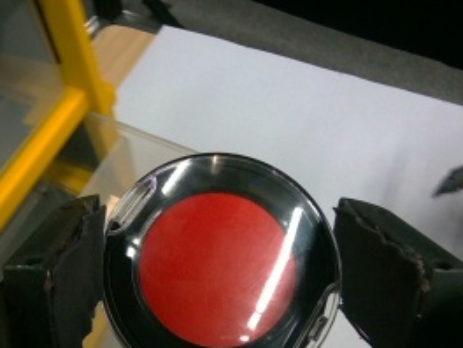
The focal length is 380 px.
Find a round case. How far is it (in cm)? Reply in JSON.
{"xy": [211, 264], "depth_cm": 8.5}
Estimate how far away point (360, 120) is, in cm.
44.5
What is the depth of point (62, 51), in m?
0.173
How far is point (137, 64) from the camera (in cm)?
50.6
